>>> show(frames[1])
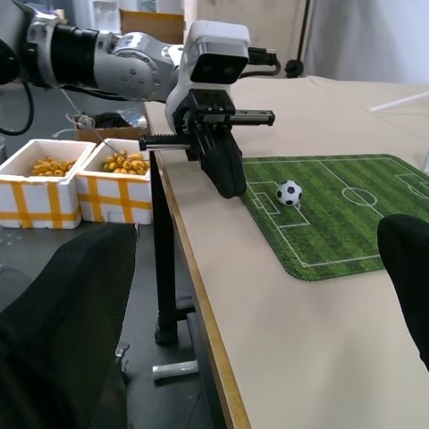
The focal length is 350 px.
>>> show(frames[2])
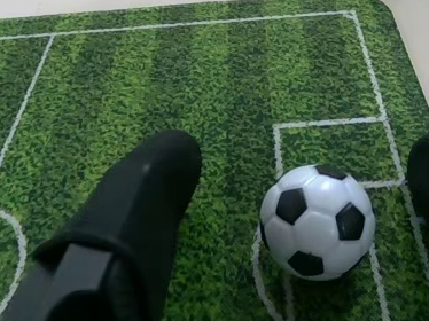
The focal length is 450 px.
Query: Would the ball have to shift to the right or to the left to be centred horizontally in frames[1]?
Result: left
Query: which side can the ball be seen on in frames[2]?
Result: right
